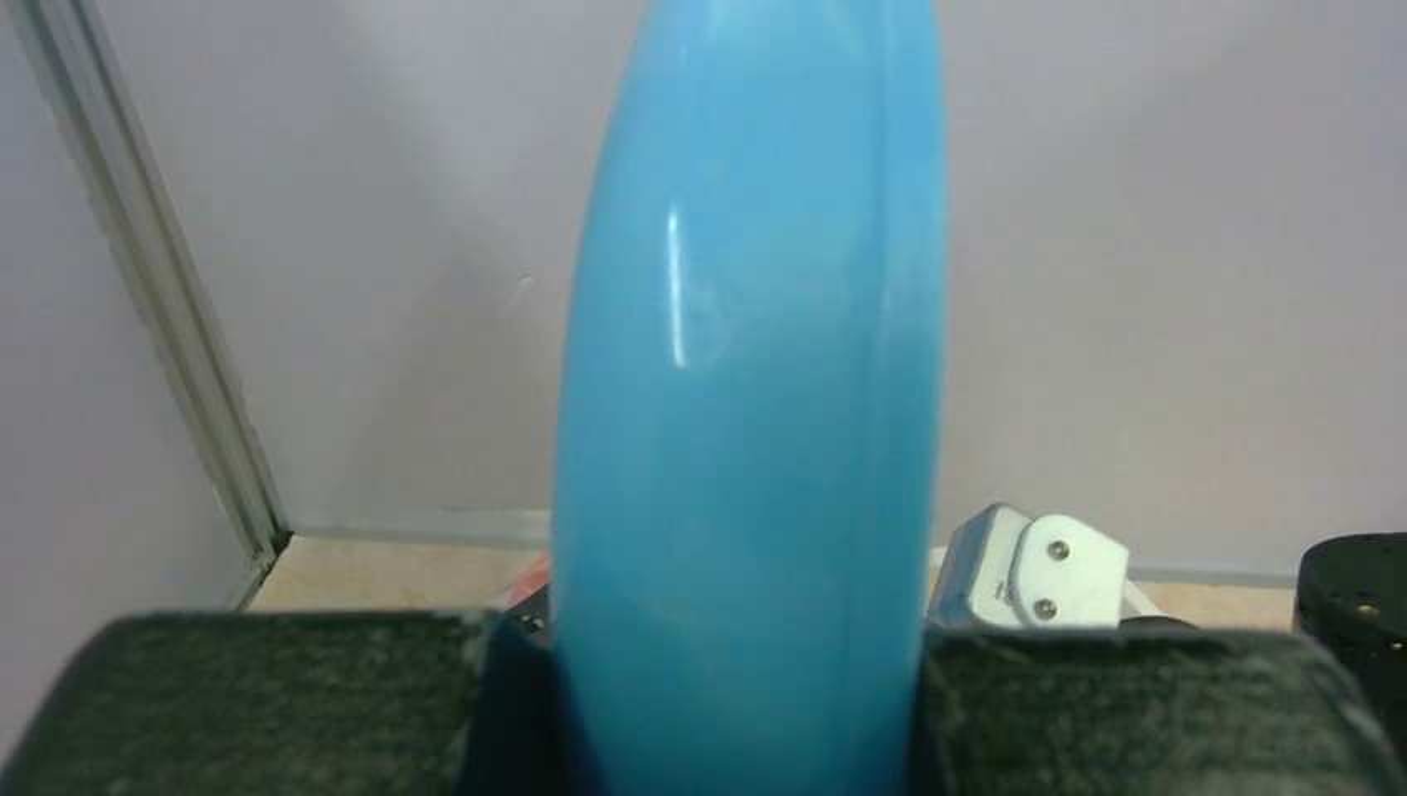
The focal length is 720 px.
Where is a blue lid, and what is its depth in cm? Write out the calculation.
Location: (749, 332)
Endpoints: (561, 389), (939, 404)
Span in pixels = √((939 − 561)² + (404 − 389)²) = 378 px
Physical span ≈ 3.5 cm
Depth = focal length × physical span / span in pixels = 720 × 3.5 / 378 = 6.7 cm
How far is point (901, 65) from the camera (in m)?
0.07
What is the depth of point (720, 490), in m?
0.06
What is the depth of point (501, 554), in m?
0.66
